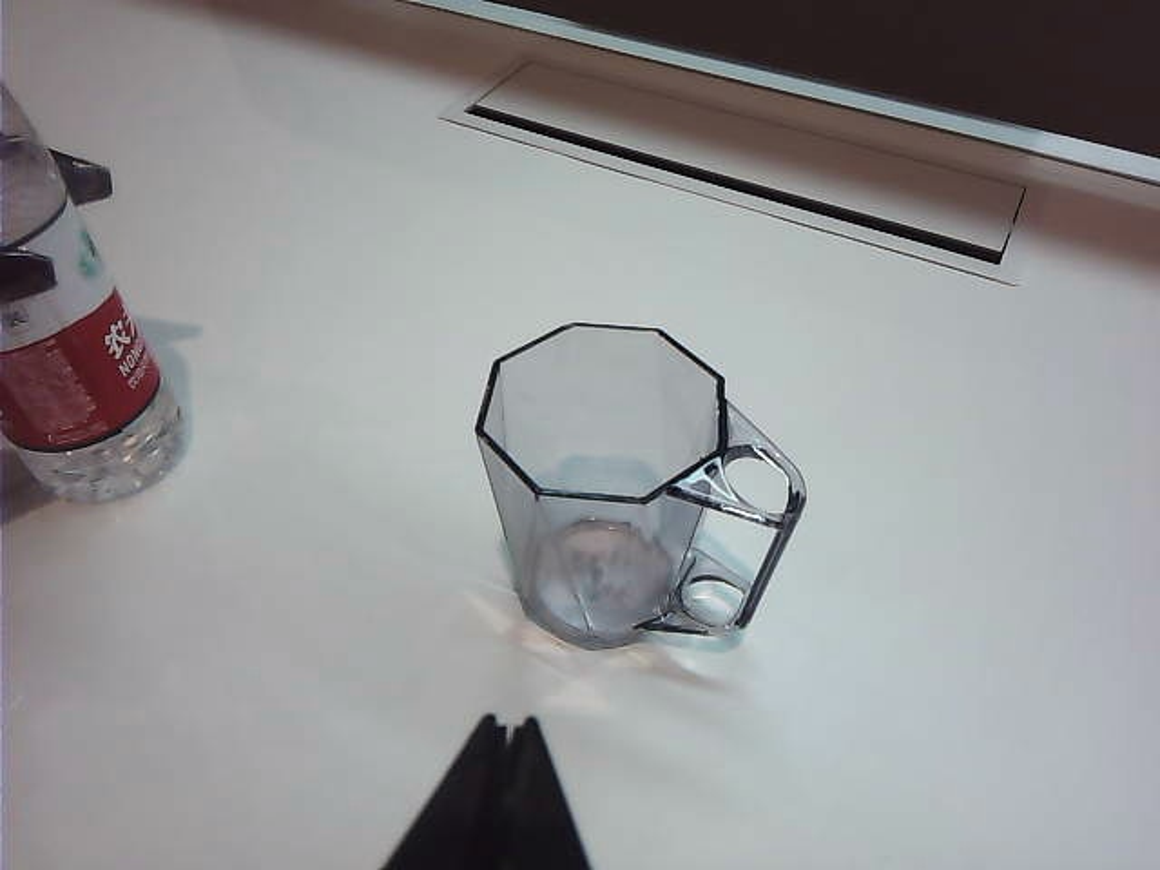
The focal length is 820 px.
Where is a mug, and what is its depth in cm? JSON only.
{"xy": [599, 470], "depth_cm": 32.3}
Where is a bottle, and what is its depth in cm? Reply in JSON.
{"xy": [73, 363], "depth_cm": 30.4}
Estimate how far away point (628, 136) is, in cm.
57.2
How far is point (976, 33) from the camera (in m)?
0.524
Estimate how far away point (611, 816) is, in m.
0.271
